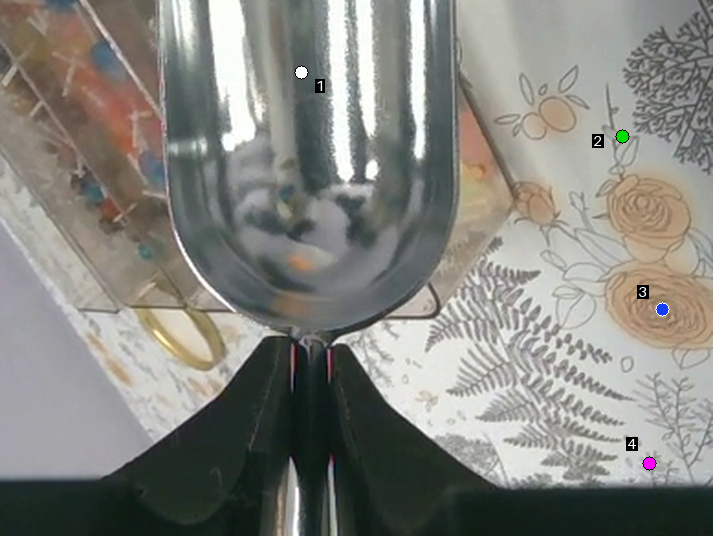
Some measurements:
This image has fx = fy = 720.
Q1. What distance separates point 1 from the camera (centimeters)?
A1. 13.7 centimeters

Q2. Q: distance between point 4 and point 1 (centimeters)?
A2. 25.6 centimeters

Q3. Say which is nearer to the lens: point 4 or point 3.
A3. point 3

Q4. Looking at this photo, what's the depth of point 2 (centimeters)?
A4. 22.4 centimeters

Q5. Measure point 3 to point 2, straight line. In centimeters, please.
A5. 6.9 centimeters

